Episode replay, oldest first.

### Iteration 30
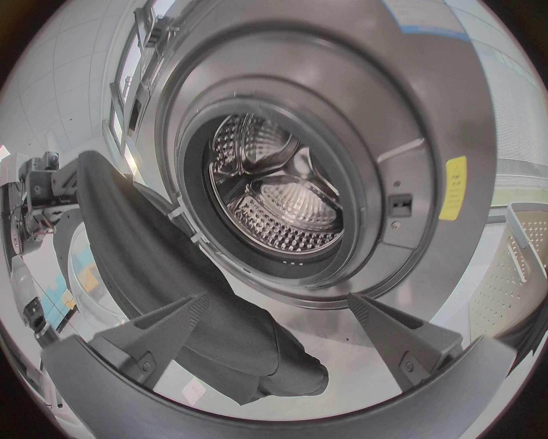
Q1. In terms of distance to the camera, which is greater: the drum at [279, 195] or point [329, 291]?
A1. the drum at [279, 195]


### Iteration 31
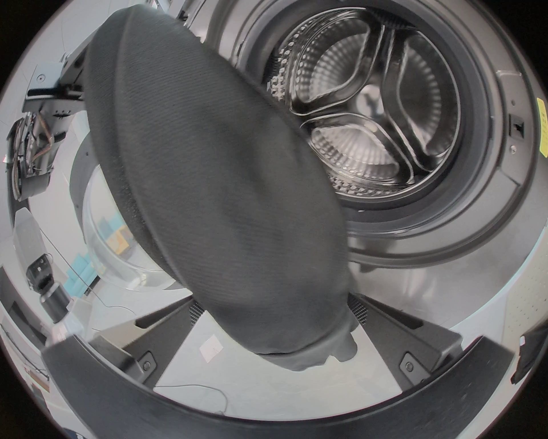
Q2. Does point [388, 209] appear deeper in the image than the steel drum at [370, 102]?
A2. no

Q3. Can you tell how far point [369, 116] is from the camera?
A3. 29.5 cm

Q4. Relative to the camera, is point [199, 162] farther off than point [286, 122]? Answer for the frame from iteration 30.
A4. yes

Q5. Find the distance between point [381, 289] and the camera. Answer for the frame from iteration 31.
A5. 25.5 cm

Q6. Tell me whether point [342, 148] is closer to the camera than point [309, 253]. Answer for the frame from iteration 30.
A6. yes

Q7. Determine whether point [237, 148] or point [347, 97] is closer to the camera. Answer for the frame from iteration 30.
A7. point [347, 97]

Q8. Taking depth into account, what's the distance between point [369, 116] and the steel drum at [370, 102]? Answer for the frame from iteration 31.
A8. 3.7 cm

